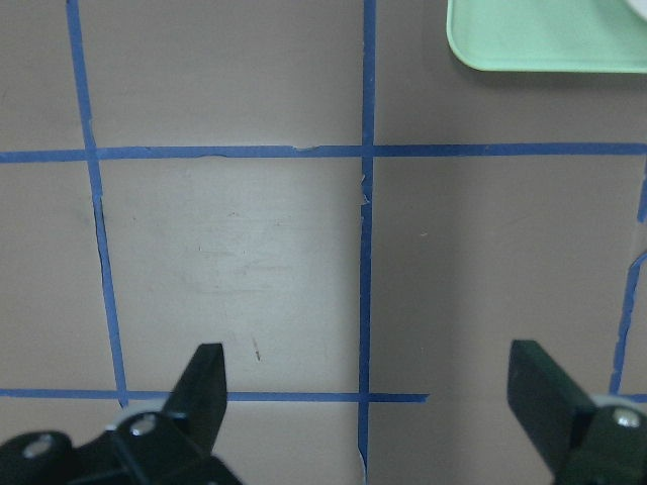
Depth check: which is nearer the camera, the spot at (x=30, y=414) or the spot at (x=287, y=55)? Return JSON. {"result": "spot at (x=287, y=55)"}
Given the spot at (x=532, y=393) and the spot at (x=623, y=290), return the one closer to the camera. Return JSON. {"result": "spot at (x=532, y=393)"}
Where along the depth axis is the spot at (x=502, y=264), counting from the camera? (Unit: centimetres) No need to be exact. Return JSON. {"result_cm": 42}
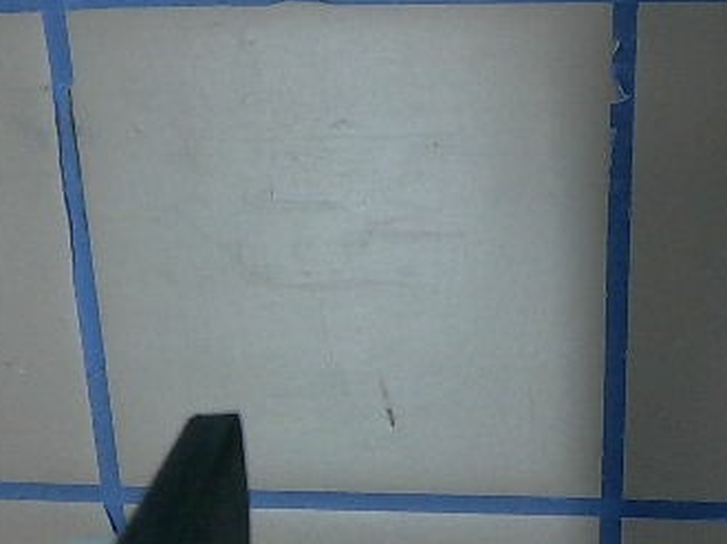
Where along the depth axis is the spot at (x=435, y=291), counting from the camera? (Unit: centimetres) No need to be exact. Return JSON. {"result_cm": 45}
